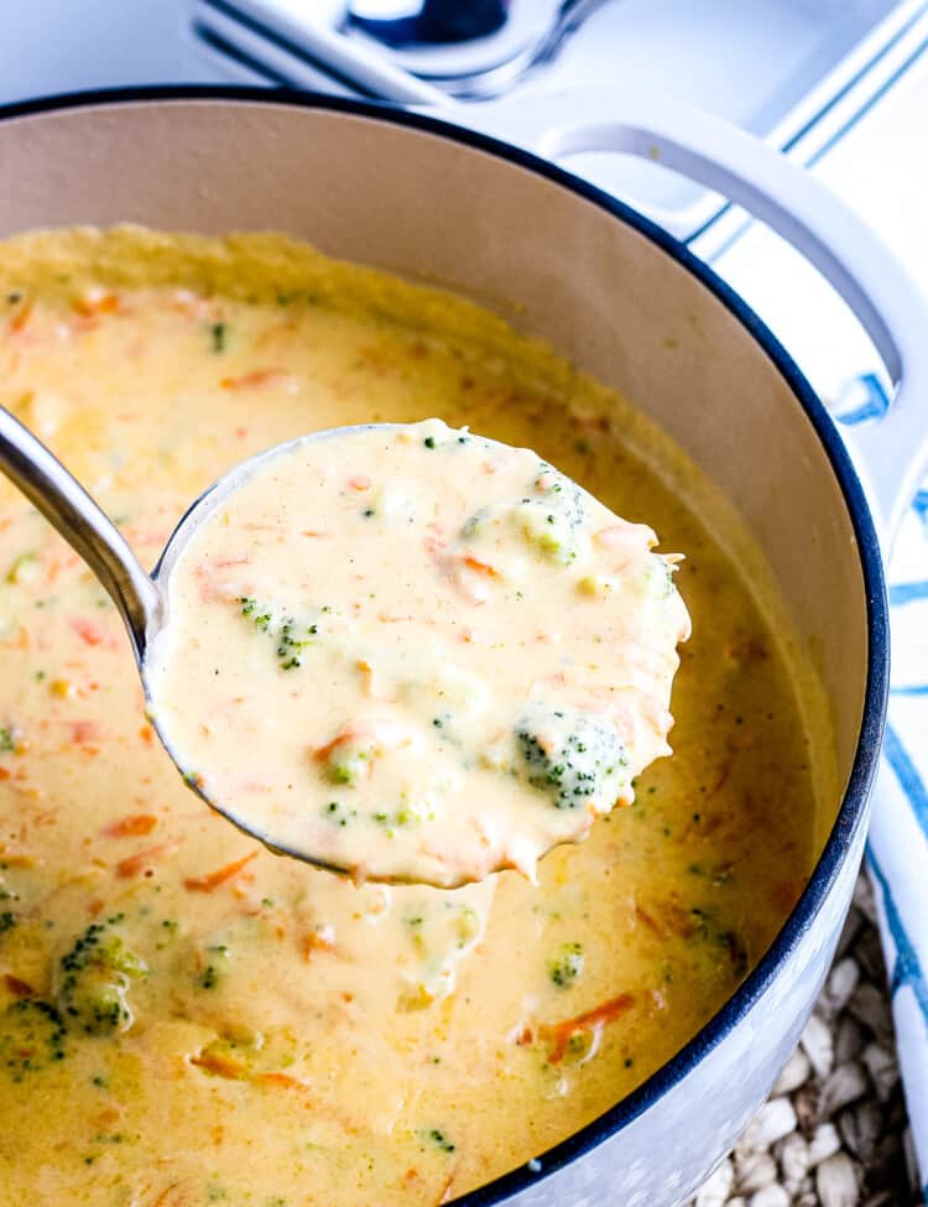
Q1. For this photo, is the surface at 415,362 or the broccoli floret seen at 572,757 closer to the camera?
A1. the broccoli floret seen at 572,757

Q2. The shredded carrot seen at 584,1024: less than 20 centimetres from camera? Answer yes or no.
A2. no

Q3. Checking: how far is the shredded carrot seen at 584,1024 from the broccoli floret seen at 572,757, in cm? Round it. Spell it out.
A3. seven centimetres

